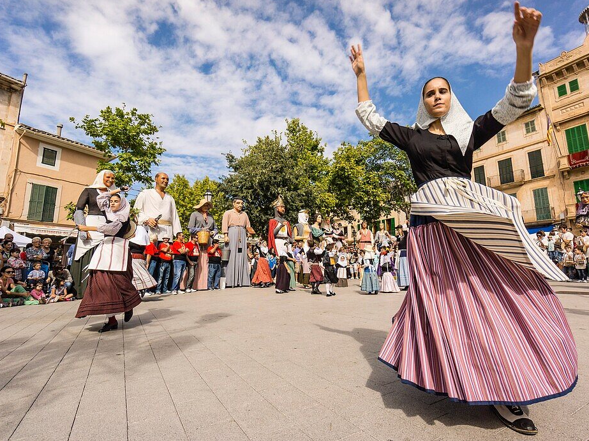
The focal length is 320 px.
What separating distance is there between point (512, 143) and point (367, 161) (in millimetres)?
12679

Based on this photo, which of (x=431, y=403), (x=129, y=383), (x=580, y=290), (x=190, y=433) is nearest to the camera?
(x=190, y=433)

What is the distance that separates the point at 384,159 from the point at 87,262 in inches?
1009

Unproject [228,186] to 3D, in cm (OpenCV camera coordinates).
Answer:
(-472, -249, 2351)

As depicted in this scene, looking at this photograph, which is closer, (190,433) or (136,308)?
(190,433)

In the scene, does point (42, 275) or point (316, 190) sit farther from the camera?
point (316, 190)

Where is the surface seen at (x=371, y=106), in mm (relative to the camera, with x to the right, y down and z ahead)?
(614, -907, 2517)

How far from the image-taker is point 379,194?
2674 cm

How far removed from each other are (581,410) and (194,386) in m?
2.44

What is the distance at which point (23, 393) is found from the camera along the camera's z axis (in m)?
2.38

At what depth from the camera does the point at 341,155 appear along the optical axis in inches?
1093

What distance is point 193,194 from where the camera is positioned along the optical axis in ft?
126

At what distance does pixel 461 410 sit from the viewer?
6.23 ft

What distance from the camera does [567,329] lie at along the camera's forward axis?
1829mm

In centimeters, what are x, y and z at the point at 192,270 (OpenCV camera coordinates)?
(-338, 166, 1087)

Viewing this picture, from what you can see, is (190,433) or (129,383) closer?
(190,433)

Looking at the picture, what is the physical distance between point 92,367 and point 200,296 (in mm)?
5914

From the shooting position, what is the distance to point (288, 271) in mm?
9531

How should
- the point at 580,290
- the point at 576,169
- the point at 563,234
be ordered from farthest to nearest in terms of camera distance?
the point at 576,169 > the point at 563,234 > the point at 580,290

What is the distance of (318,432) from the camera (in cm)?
167

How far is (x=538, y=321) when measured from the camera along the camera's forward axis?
1786mm

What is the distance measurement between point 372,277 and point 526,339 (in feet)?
24.5

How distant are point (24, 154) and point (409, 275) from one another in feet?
91.2
